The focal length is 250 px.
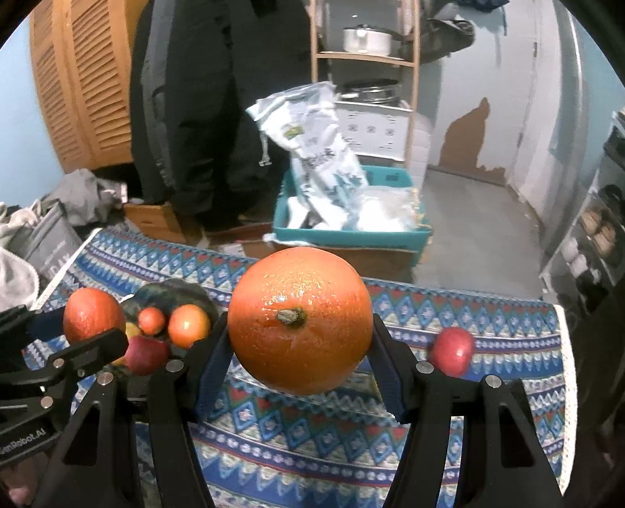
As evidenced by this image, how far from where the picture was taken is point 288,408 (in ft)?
0.875

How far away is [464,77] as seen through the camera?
97.5cm

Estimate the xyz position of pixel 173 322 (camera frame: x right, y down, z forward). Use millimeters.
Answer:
(-195, 98, 306)

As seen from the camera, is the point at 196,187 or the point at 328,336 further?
the point at 196,187

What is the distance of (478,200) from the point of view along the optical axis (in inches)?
48.96

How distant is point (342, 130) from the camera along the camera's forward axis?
2.148ft

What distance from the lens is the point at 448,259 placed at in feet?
3.049

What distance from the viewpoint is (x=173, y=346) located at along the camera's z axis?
0.330 m

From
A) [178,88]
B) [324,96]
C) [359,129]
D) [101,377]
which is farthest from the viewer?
[359,129]

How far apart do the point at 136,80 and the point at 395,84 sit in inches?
30.63

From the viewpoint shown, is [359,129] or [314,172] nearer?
[314,172]

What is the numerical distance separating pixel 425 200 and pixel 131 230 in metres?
1.442

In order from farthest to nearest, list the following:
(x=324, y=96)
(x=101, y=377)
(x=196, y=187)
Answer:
(x=196, y=187), (x=324, y=96), (x=101, y=377)

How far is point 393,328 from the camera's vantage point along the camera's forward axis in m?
0.347

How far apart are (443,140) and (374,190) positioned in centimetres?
120.2

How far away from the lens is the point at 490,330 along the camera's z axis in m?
0.323

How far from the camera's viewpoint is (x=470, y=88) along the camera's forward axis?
101.0cm

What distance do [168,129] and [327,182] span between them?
0.406 meters

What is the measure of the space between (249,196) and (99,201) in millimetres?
613

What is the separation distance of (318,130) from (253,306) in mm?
564

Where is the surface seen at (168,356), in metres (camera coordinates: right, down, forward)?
(-0.195, 0.141, 0.281)

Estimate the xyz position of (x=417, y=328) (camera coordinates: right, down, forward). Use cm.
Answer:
(15.9, 11.1, 34.3)

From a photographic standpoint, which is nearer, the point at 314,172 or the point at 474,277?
the point at 314,172
